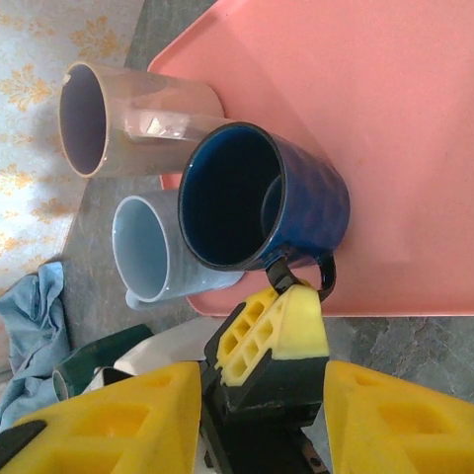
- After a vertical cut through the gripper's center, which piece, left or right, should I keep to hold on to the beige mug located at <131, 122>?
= left
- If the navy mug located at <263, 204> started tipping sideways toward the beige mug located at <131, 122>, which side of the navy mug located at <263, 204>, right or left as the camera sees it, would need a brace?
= left
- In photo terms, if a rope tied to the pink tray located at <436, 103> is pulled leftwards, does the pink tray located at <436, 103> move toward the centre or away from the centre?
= toward the centre
